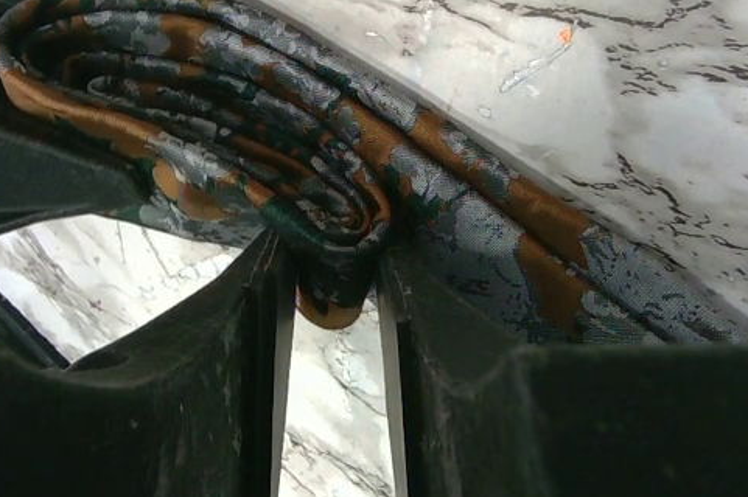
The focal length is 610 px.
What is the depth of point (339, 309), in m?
0.140
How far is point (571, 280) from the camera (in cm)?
11.7
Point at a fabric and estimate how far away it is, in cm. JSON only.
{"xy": [251, 128], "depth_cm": 14.8}
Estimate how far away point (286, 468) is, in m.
0.233
